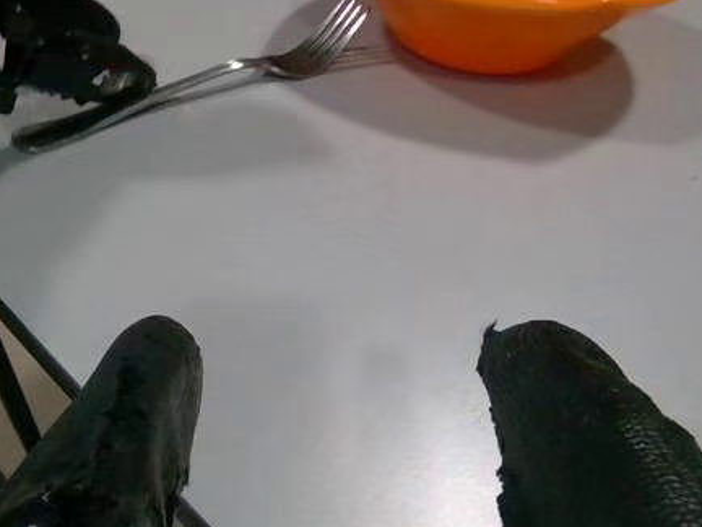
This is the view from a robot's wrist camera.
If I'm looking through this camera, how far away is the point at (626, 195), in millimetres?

277 millimetres

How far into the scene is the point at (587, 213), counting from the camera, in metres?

0.266 metres

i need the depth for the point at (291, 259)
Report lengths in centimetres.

23.5 centimetres

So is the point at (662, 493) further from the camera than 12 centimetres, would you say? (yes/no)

no

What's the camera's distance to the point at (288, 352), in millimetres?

209 millimetres

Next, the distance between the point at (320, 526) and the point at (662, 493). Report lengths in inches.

4.9 inches

